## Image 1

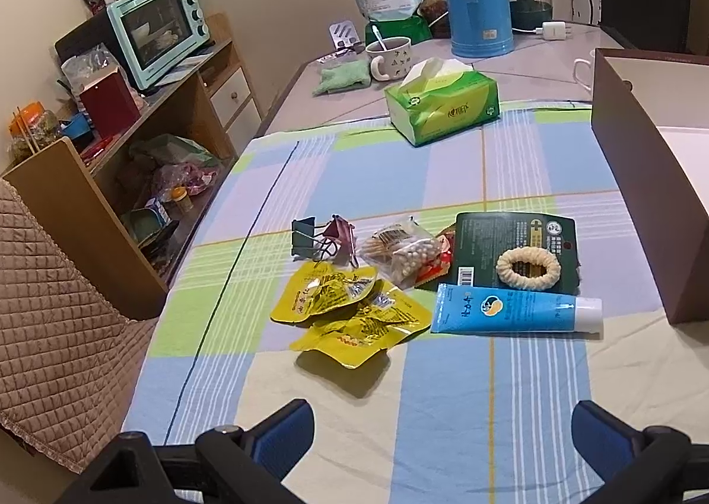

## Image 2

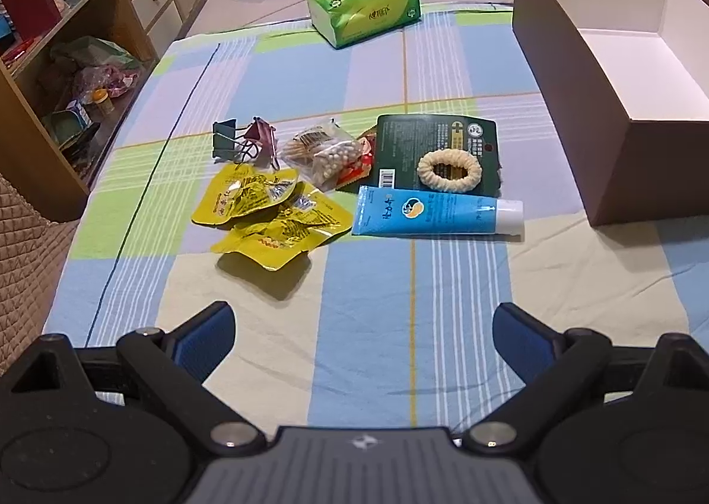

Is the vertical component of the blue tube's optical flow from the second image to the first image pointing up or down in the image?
down

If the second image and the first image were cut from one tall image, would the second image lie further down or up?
down

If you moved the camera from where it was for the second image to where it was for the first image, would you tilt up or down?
up

